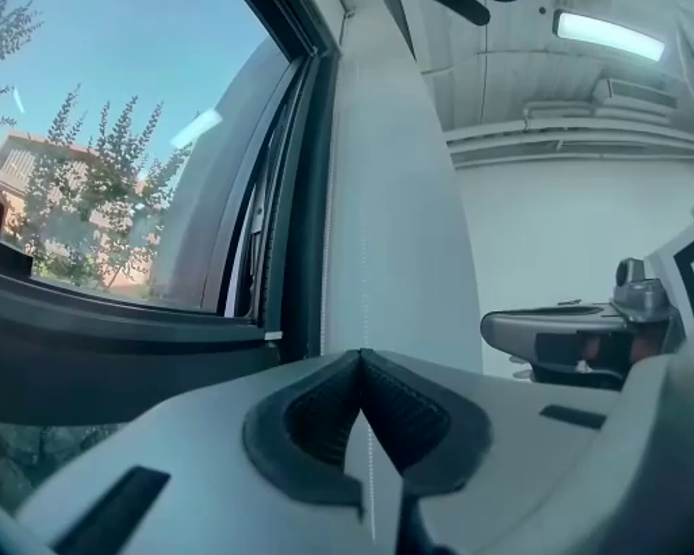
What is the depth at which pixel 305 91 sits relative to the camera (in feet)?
1.169

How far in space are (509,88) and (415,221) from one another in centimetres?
201.5

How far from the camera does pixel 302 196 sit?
332 mm

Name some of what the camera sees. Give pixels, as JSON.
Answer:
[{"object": "chain", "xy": [363, 248]}]

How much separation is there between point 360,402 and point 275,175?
33.9 cm

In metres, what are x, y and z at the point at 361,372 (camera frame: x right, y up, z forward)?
(0.008, -0.052, 0.107)

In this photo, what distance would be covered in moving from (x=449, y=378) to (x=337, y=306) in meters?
0.246

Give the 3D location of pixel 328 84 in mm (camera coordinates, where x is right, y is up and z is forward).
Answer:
(-52, 481, 380)

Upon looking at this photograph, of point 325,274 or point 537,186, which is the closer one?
point 325,274

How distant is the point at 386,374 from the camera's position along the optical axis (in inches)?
3.49

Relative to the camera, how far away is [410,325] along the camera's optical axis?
263 millimetres

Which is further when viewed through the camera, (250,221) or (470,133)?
(470,133)

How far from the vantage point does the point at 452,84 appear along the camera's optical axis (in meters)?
1.068

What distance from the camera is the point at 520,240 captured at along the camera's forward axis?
4.553ft

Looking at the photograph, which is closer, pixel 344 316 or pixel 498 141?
pixel 344 316

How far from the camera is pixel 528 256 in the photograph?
4.413 feet

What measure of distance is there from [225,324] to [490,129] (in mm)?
2007

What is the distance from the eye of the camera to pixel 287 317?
30.1cm
